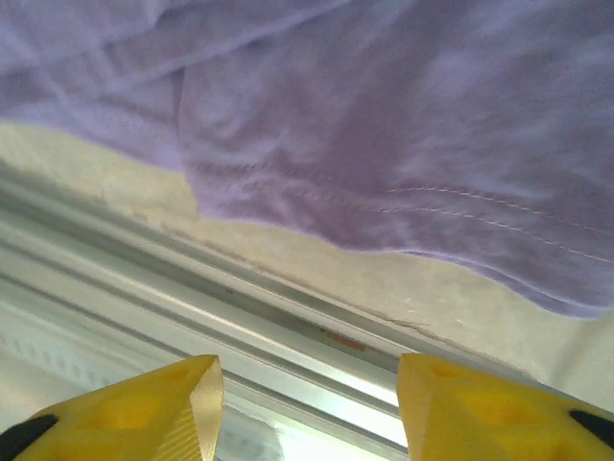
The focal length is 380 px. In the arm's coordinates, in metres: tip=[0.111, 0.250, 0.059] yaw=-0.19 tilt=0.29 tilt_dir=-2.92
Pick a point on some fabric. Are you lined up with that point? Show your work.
Fabric: at (436, 129)
Where the gripper would land: (344, 255)
Error right in the image ~ 0.023 m
Error up in the image ~ 0.048 m
Image right, in the arm's axes = (cos(yaw), sin(yaw)) = (cos(-0.19), sin(-0.19)) = (0.982, -0.189)
Image up, in the arm's axes = (-sin(yaw), cos(yaw)) = (0.189, 0.982)
Move = error right * image right + error up * image up = 0.023 * (0.982, -0.189) + 0.048 * (0.189, 0.982) = (0.032, 0.043) m
Target = tip + move = (0.111, 0.250) + (0.032, 0.043) = (0.143, 0.293) m
Length of the move = sqrt(0.032**2 + 0.043**2) = 0.054 m
Lined up (within 0.02 m)? 0.054 >= 0.02, so no
